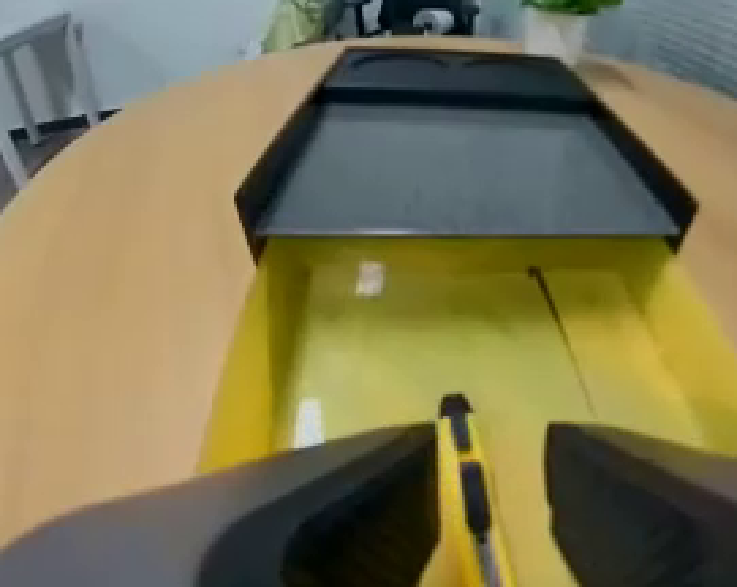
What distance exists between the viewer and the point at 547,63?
0.303 meters

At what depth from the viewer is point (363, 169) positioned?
0.690ft

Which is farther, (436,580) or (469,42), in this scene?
(469,42)

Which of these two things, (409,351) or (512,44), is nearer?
(409,351)

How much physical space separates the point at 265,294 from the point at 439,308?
0.086 metres

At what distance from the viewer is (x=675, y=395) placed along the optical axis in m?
0.158

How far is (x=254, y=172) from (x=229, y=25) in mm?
2478

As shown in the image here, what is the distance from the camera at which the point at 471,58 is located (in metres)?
0.313

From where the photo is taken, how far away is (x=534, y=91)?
0.256 metres

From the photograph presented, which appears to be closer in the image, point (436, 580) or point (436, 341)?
point (436, 580)

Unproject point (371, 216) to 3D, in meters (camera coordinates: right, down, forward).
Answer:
(0.001, -0.034, 0.182)

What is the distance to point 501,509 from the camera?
0.144 m

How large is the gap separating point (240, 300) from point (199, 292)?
0.029 metres

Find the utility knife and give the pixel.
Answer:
[477, 550]

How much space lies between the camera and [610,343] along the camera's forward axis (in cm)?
18.3

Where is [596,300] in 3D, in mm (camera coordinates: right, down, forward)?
(122, 7, 201)

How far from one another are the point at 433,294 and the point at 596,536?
16.2 cm

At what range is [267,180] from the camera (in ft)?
0.637
